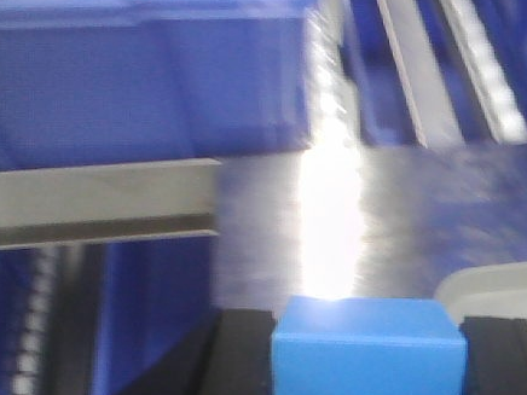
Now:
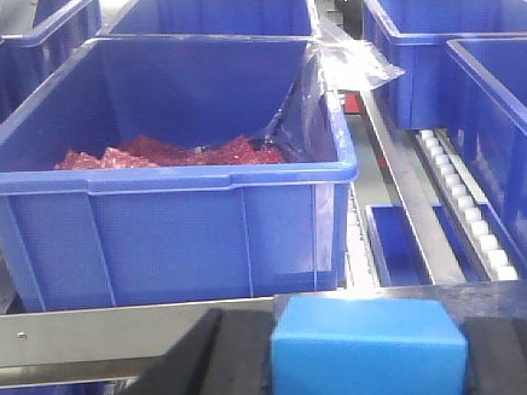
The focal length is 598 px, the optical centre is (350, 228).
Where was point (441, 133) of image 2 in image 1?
out of view
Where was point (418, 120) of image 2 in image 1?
out of view
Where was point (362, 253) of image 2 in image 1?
[331, 89]
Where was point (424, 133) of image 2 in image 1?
out of view
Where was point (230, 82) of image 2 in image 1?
out of view
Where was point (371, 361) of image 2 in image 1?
moved
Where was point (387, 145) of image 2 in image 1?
out of view
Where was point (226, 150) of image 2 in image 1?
out of view
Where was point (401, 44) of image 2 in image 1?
out of view
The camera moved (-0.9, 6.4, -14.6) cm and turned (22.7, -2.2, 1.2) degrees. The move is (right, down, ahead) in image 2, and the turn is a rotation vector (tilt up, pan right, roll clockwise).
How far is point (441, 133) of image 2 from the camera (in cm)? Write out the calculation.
Same point in image 1: out of view, so can't triangulate
Depth ≈ 104.3 cm
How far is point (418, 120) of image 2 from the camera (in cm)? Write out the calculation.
Same point in image 1: out of view, so can't triangulate
Depth ≈ 104.6 cm
